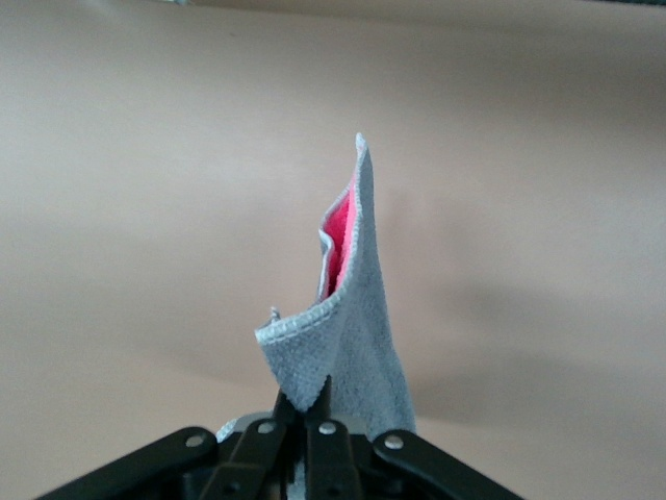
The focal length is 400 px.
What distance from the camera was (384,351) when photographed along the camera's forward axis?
0.183 metres

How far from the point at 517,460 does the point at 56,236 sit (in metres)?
0.566

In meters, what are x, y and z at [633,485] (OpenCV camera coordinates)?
(0.298, 0.234, 0.401)

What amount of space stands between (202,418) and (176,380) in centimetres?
5.2

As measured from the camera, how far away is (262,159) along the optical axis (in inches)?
16.81

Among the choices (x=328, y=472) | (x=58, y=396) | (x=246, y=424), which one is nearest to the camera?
(x=328, y=472)

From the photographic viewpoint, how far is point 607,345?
39.5cm

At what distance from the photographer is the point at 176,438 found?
0.110 meters

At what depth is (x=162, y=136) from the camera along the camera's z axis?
17.29 inches

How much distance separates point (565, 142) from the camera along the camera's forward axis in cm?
38.7

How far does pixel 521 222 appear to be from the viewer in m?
0.398

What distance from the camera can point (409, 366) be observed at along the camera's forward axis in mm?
422

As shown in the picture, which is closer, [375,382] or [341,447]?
[341,447]

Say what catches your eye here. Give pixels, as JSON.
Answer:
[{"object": "towel", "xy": [348, 314]}]

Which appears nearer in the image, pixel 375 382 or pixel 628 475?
pixel 375 382

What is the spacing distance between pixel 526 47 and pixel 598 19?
0.068 m

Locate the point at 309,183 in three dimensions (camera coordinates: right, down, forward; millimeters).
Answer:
(-27, -71, 422)

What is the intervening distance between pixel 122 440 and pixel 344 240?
459mm
